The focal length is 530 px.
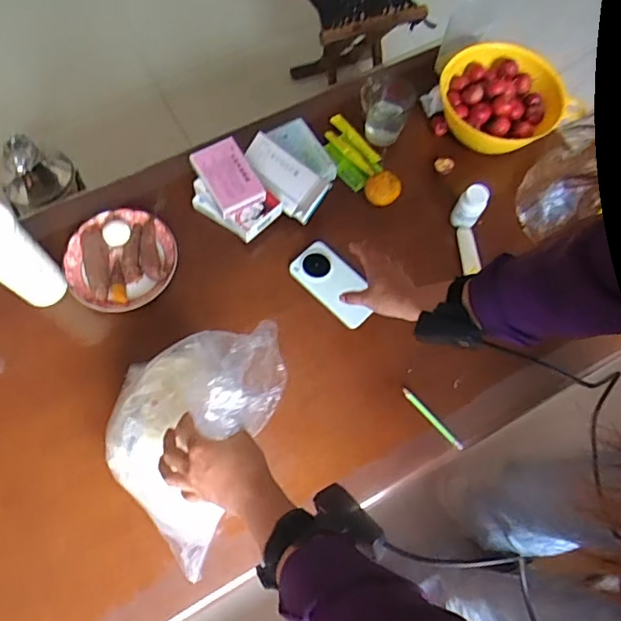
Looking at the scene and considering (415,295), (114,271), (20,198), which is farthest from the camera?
(20,198)

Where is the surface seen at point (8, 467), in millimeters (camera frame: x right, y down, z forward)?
(-408, 212, 720)

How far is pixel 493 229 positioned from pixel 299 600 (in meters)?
0.630

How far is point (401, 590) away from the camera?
0.337m

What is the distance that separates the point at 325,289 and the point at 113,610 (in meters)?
0.501

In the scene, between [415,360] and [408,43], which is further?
[408,43]

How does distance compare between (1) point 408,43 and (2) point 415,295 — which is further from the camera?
(1) point 408,43

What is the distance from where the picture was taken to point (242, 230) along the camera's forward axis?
78.8cm

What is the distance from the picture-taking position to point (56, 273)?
0.761 metres

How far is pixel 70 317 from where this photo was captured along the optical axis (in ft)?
2.555

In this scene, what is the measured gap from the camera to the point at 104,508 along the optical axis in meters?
0.712

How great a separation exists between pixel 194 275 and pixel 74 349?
0.201 m

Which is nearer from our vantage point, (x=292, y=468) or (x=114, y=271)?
(x=292, y=468)

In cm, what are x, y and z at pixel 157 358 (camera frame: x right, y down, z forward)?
(-18.3, 5.8, 64.1)

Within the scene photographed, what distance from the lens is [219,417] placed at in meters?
0.461

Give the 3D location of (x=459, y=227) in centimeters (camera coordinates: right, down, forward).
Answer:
(22.7, -12.6, 81.0)

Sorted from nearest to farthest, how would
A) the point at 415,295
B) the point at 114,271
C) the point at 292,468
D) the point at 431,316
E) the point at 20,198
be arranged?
the point at 431,316, the point at 415,295, the point at 292,468, the point at 114,271, the point at 20,198

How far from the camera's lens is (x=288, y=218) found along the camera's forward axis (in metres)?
0.810

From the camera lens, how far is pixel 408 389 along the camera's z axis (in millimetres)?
751

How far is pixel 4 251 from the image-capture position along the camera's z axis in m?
0.658

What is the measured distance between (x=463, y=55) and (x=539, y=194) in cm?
24.1

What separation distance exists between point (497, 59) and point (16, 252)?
2.424 ft

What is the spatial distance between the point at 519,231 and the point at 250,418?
1.780ft
